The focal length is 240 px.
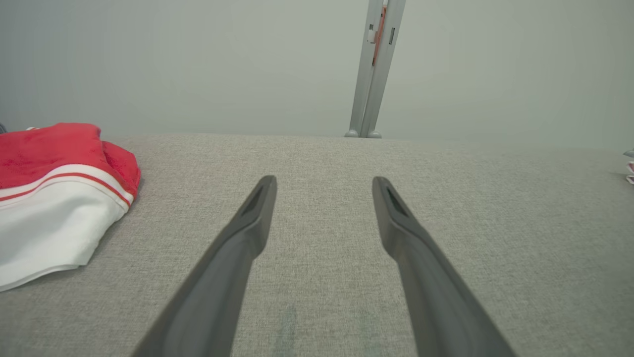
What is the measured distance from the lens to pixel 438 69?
0.601 m

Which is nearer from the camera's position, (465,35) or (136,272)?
(136,272)

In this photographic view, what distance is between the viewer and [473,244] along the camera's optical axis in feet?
0.683

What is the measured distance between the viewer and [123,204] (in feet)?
0.672

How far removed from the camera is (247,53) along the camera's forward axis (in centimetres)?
55.6

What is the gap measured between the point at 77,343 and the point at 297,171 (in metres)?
0.217

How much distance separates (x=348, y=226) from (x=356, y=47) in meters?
0.489

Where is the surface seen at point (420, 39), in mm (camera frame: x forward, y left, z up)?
(559, -243, 307)

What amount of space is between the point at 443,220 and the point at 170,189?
271 millimetres

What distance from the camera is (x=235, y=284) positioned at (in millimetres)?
67

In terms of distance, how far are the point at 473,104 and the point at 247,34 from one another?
61.4 cm

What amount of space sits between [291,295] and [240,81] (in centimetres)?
55.2

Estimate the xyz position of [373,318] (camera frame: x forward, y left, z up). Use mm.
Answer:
(156, -36, -97)

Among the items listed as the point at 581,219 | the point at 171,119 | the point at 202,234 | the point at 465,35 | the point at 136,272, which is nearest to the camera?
the point at 136,272

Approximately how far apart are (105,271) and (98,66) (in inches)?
24.42

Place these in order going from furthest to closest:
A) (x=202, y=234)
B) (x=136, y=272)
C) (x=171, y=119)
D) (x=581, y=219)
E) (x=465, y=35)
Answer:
(x=171, y=119) → (x=465, y=35) → (x=581, y=219) → (x=202, y=234) → (x=136, y=272)

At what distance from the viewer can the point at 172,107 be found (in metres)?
0.617

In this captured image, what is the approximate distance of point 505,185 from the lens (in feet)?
0.945

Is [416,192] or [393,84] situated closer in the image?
[416,192]

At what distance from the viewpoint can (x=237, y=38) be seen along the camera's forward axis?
1.762ft

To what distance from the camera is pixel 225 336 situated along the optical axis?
0.202 ft

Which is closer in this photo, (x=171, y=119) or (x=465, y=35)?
(x=465, y=35)

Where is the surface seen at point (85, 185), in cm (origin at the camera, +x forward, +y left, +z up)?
(18.3, 18.4, -1.2)
